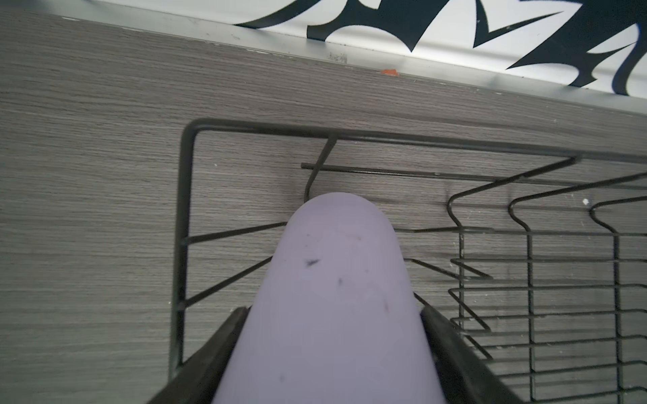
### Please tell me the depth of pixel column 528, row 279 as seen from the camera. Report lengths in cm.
24 cm

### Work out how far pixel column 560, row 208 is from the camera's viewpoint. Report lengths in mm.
254 mm

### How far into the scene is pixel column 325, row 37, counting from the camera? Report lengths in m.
0.25 m

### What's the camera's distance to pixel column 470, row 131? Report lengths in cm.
24 cm

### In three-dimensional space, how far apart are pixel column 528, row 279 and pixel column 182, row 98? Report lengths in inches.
15 in

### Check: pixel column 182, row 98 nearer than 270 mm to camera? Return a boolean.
true

